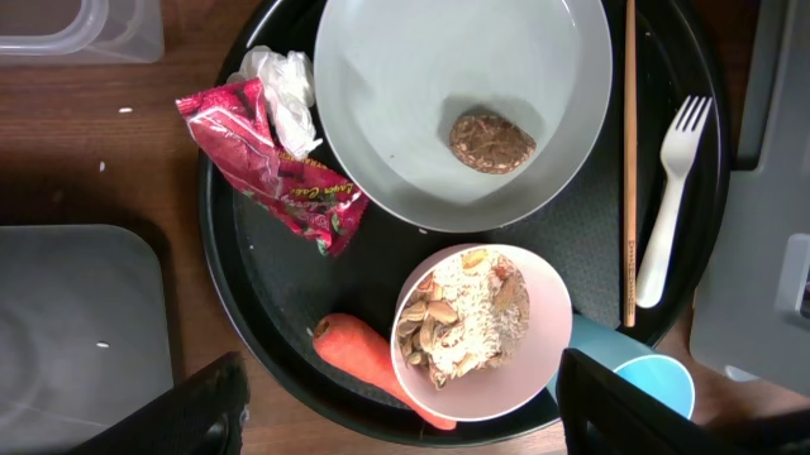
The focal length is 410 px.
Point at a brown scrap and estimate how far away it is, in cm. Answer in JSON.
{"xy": [492, 140], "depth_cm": 24.9}
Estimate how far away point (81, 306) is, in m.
0.25
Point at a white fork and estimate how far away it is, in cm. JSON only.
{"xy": [670, 204], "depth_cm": 30.6}
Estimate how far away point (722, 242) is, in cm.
31.0
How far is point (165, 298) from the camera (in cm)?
25.9
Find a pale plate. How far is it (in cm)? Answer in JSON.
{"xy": [418, 89], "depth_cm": 25.8}
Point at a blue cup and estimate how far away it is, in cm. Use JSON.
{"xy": [652, 381], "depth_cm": 27.3}
